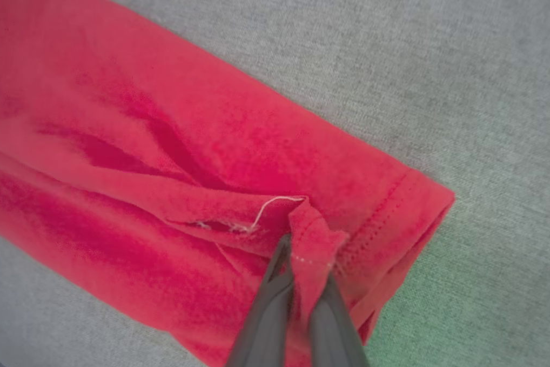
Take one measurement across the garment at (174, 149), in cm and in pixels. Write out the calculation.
Physical size ~ 12.2 cm
Opposite edges: (93, 294), (224, 62)
Size in pixels = sqrt((224 - 93)**2 + (294 - 62)**2) = 266 px
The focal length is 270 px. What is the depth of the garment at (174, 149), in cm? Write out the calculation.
Distance = focal length * physical size / size in pixels = 270 * 12.2 / 266 = 12.4 cm
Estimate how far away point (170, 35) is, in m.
0.12
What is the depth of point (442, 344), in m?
0.11
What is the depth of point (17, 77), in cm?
13.5
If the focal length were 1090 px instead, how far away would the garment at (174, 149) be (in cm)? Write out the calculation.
Distance = focal length * physical size / size in pixels = 1090 * 12.2 / 266 = 50.0 cm
